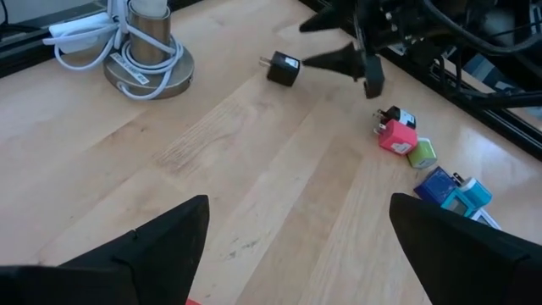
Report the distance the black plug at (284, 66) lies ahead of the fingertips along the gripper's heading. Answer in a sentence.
The approach depth from the fingertips to the black plug at (284, 66) is about 11.6 in.
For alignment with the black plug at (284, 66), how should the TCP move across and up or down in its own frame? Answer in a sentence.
The sideways and vertical offset from the gripper's axis to the black plug at (284, 66) is 0.2 in to the right and 1.6 in up.
